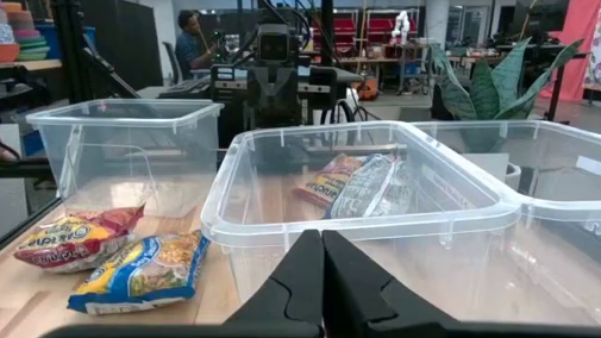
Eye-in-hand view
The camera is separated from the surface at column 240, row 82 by 580 mm.
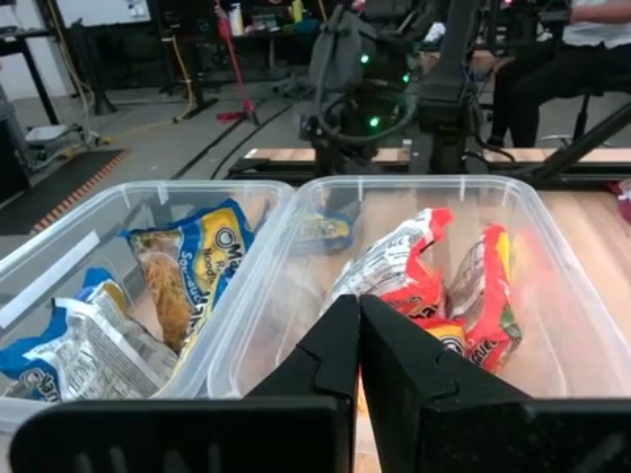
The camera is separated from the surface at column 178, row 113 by 4607 mm.
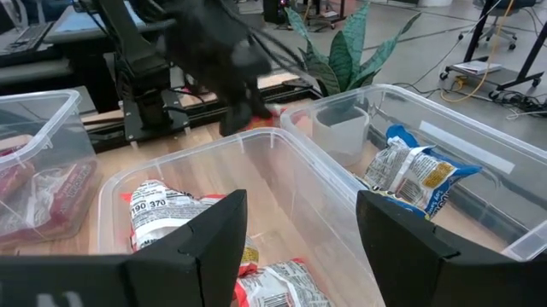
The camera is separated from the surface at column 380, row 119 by 418 mm.
